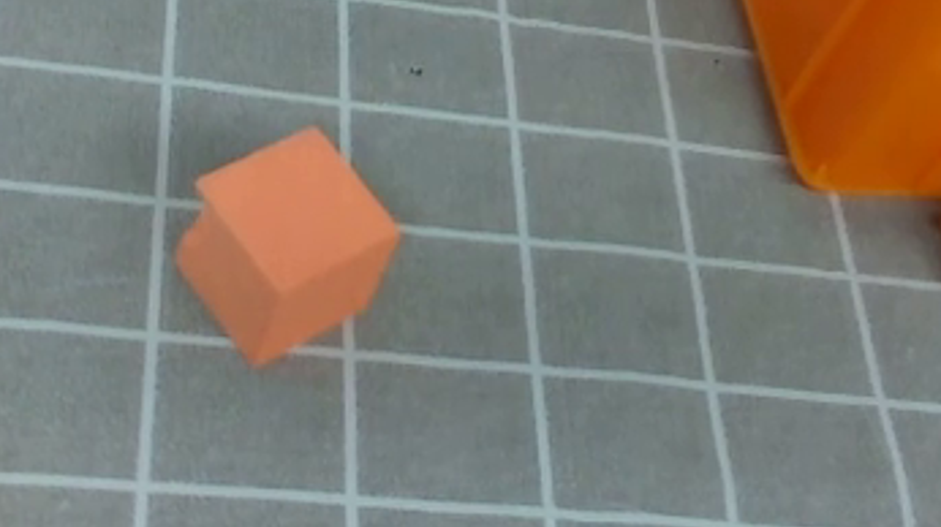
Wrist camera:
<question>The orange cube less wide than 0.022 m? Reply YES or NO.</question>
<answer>NO</answer>
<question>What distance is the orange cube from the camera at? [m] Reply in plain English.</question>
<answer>Close to 0.38 m.</answer>
